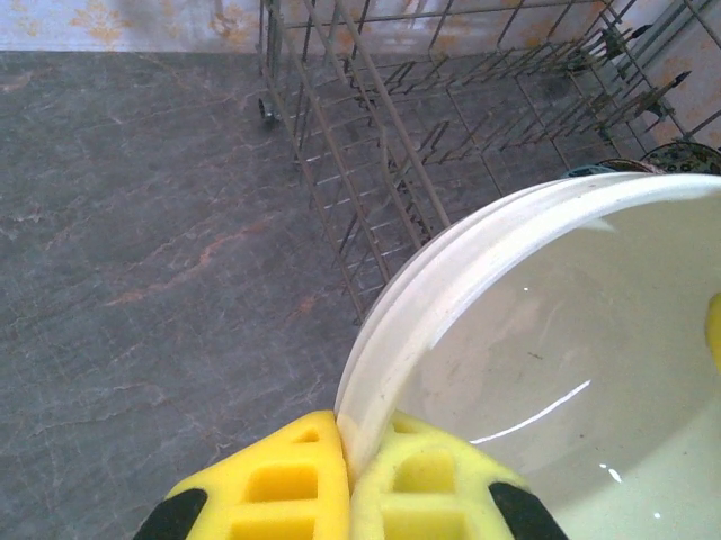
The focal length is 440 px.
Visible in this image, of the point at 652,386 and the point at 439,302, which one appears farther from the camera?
the point at 652,386

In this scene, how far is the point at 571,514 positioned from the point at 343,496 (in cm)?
10.2

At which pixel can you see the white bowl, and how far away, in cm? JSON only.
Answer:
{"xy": [563, 338], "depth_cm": 13.0}

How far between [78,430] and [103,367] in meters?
0.053

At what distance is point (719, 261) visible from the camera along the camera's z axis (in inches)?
4.13

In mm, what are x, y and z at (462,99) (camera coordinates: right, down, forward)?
(147, -235, 604)

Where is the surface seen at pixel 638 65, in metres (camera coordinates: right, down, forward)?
(0.423, -0.307, 0.656)

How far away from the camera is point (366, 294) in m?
0.465

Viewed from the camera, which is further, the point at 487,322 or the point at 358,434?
the point at 487,322

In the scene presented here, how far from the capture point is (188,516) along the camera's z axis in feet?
0.185

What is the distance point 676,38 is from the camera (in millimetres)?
662

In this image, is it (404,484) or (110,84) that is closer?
(404,484)

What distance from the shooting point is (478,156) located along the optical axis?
569mm

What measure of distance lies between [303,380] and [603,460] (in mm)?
314

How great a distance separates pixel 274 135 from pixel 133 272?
0.221 meters

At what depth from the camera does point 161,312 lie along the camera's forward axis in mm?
415

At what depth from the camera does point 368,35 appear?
577 millimetres

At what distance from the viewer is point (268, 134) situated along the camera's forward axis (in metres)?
0.517
